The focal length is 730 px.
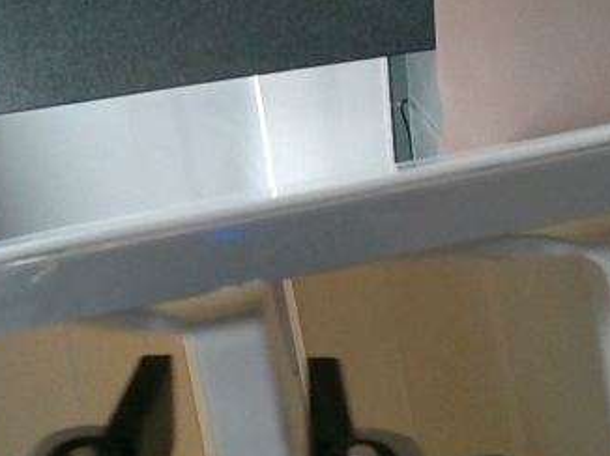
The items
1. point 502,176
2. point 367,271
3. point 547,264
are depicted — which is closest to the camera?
point 502,176

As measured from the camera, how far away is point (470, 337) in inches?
7.86

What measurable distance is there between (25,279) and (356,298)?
110 mm

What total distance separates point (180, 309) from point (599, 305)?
7.1cm

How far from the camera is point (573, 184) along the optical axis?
0.373 feet

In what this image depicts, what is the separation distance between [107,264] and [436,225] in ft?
0.171

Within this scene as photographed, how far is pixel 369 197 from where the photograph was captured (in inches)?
4.47

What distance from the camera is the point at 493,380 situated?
201mm

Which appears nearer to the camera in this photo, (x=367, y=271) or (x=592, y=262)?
(x=592, y=262)

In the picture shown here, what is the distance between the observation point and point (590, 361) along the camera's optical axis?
139mm

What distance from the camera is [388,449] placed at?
124 millimetres

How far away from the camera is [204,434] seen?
11.6cm

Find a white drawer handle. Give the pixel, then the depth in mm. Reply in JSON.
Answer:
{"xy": [247, 443], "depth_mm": 116}

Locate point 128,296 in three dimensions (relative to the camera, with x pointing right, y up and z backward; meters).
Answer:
(-0.028, -0.011, -0.116)

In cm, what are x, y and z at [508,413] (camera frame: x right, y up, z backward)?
(5.4, -4.9, -20.1)

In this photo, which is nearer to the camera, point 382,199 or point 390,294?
point 382,199

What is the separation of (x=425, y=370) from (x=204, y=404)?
105 millimetres

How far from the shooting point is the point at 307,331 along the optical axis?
0.684ft
